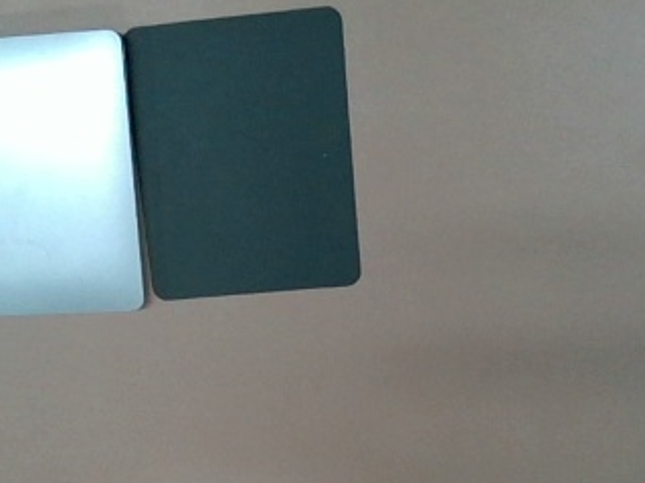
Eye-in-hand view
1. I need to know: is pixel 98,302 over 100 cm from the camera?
no
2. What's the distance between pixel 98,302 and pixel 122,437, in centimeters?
11.7
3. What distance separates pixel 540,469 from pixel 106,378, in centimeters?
36.0
